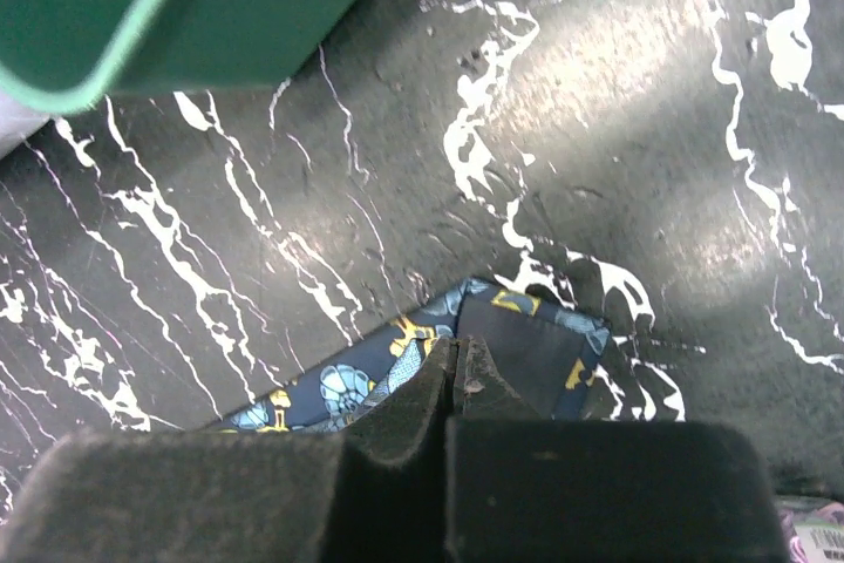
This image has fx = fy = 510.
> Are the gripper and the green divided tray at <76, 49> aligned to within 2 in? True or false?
false
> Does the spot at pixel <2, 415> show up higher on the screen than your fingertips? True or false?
false
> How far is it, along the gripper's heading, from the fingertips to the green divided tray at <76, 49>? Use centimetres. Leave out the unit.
6.5
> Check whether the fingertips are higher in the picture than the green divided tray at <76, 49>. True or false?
false
